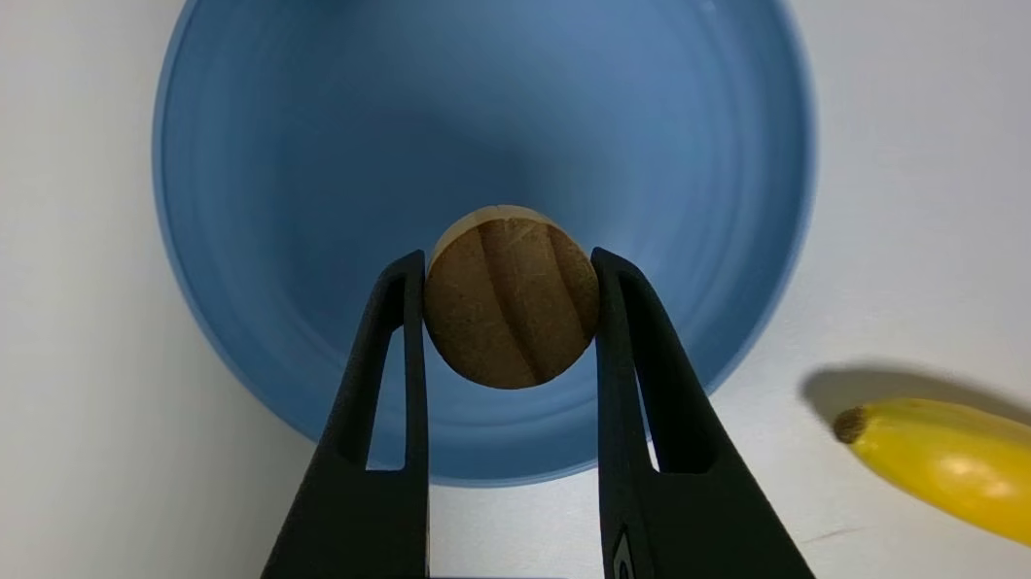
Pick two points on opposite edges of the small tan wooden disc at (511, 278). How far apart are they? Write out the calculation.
True size ≈ 3.5 cm
Edge pixels: (511, 206), (511, 389)
Size in the image = 389 - 206 = 183 px
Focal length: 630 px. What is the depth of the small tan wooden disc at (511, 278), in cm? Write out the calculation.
Depth = focal length · true size / size in the image = 630 · 3.5 / 183 = 12.0 cm
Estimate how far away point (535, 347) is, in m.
0.12
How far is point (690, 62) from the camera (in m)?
0.20
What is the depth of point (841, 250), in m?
0.21
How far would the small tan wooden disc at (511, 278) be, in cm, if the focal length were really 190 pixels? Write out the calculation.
Depth = focal length · true size / size in the image = 190 · 3.5 / 183 = 3.6 cm
